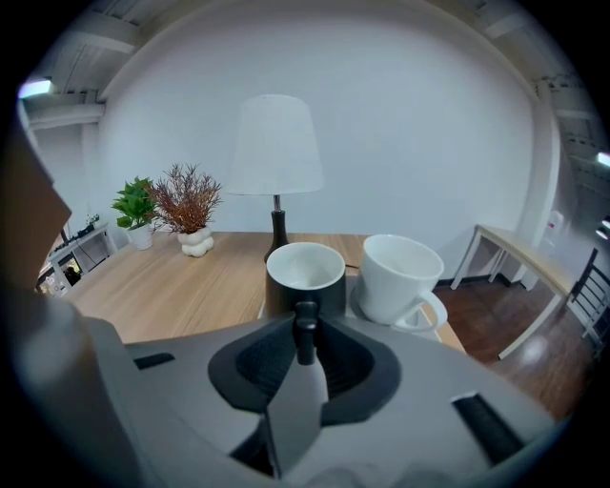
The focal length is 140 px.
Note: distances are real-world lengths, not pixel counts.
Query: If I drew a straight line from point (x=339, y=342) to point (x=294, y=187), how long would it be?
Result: 0.203 meters
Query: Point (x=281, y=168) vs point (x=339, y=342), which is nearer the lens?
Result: point (x=339, y=342)
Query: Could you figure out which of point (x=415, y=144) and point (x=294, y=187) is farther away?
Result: point (x=415, y=144)
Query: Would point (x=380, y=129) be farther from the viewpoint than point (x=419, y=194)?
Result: no
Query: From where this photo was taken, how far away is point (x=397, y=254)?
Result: 0.154 meters
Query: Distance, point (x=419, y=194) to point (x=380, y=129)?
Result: 0.440 meters
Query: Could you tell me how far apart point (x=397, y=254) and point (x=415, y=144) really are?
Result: 0.867 meters
